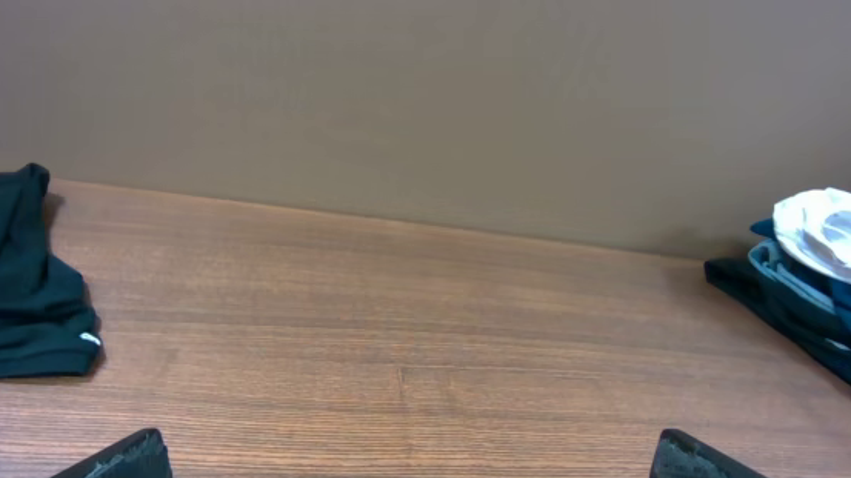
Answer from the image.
**What lateral correction lines the TCP up with the black garment seen at (8, 317)?**
left by 272 mm

**Suppose you drive the end effector forward by 500 mm. Would you still come up short of the black garment seen at (8, 317)? (yes/no)**
no

